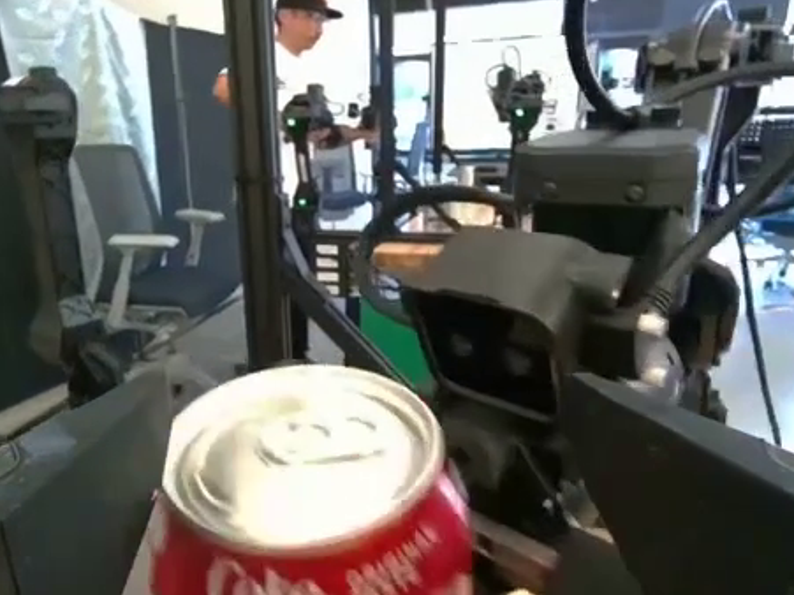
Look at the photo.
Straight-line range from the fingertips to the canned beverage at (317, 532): 0.031 metres.
